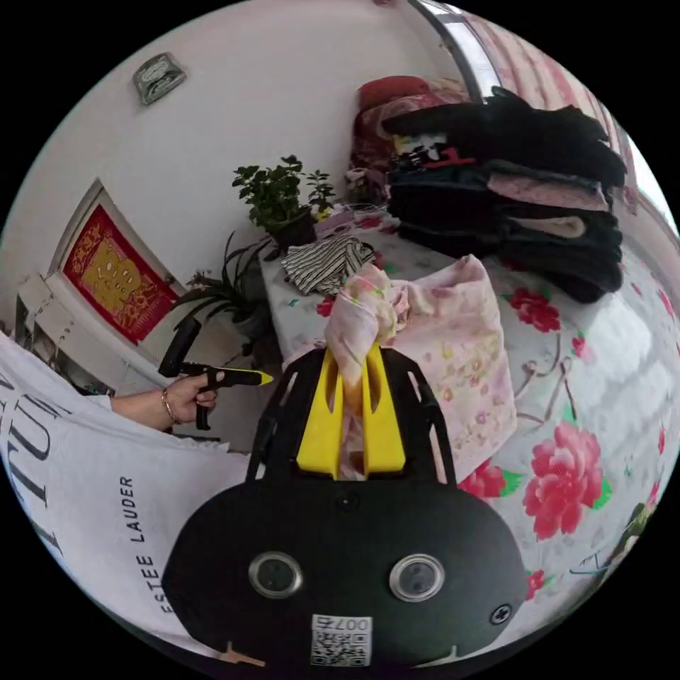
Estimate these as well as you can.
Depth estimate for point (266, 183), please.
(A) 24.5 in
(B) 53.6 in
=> A
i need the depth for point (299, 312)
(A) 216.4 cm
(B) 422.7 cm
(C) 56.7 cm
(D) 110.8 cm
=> C
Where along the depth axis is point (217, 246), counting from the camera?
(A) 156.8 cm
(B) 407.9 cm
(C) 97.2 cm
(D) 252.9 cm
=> C
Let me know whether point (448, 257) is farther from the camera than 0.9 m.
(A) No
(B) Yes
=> A
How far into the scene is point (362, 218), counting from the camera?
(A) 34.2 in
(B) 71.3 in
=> A
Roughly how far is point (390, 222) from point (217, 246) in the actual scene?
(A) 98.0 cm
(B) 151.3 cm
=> A
